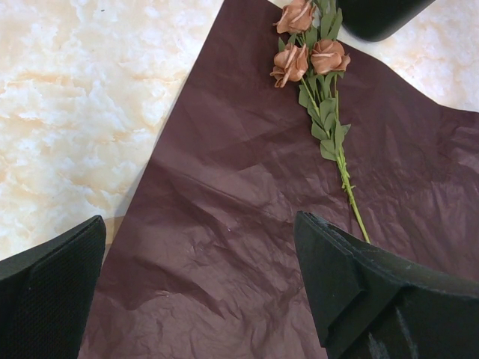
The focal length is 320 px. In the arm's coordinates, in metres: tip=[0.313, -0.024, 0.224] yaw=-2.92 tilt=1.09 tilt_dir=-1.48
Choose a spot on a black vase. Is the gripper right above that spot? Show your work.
Black vase: pixel (376, 18)
Spot straight below the gripper: (157, 234)
Offset right in the picture: about 0.267 m
Offset up in the picture: about 0.275 m
Picture right, in the arm's axes = (cos(yaw), sin(yaw)) = (cos(-2.92), sin(-2.92)) = (-0.976, -0.220)
Picture up, in the arm's axes = (-sin(yaw), cos(yaw)) = (0.220, -0.976)
Move = offset right * picture right + offset up * picture up = 0.267 * (-0.976, -0.220) + 0.275 * (0.220, -0.976) = (-0.200, -0.327) m
Target = tip + move = (0.313, -0.024) + (-0.200, -0.327) = (0.113, -0.351) m
Length of the move = sqrt((-0.200)^2 + (-0.327)^2) = 0.383 m
Lined up (within 0.02 m)? 0.383 >= 0.02, so no
